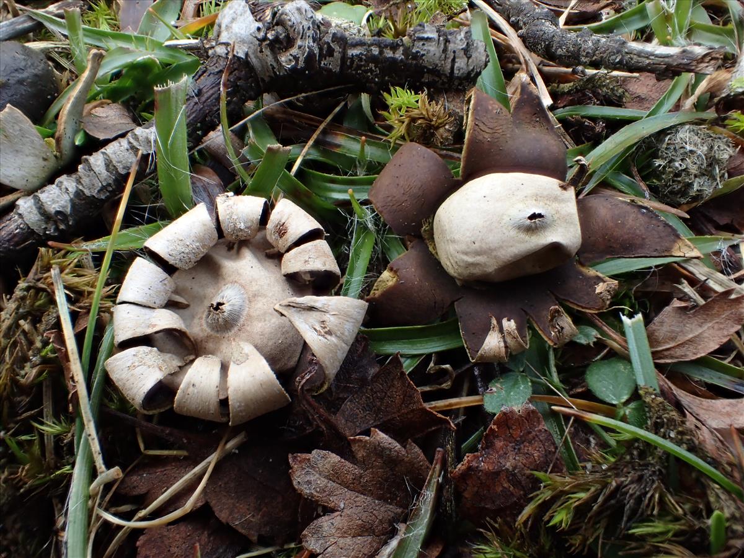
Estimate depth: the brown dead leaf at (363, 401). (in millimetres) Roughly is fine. 188
